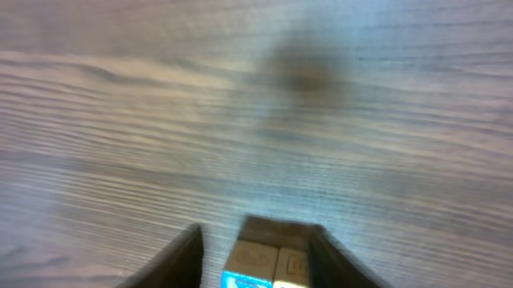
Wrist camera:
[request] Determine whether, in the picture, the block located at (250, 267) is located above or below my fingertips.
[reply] below
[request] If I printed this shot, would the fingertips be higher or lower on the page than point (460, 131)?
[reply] lower
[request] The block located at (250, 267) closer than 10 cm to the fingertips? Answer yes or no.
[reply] yes
